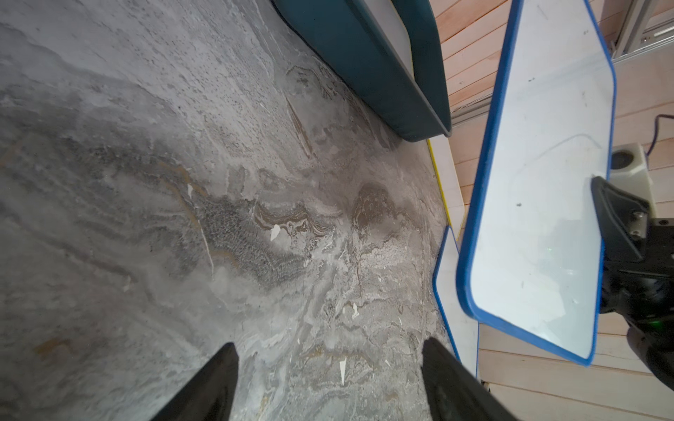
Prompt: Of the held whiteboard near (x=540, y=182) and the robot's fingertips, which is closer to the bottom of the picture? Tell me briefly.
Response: The robot's fingertips are nearer the bottom of the picture than the held whiteboard near (x=540, y=182).

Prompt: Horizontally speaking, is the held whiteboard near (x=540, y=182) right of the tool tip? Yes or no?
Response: Yes

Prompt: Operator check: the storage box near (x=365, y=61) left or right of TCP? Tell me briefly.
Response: The answer is right.

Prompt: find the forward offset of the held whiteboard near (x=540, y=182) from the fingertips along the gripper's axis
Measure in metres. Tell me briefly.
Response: Still 0.090 m.

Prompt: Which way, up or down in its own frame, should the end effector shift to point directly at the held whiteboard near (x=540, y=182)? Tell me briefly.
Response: Move the gripper up.

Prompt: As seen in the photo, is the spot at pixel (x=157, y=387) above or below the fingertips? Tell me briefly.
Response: The spot at pixel (x=157, y=387) appears below the fingertips in the photo.

